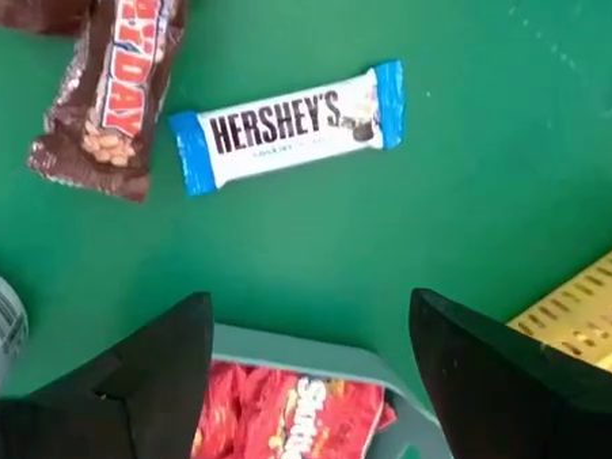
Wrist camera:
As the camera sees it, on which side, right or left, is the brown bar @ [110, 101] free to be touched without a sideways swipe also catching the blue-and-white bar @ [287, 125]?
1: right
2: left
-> 2
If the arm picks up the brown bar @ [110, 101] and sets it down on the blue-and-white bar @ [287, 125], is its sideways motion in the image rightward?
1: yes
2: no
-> 1
